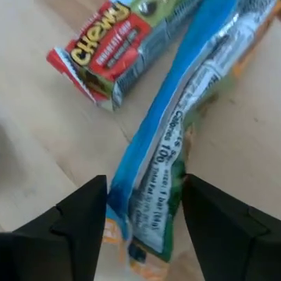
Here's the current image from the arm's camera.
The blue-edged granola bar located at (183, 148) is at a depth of 3.8 in.
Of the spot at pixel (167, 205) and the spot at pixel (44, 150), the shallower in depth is the spot at pixel (167, 205).
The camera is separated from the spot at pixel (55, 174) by 4.7 in.
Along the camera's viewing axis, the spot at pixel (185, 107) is 3.6 in out.
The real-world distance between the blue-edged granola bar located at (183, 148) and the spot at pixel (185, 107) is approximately 0.6 in.
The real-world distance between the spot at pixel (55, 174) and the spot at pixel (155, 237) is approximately 2.3 in.
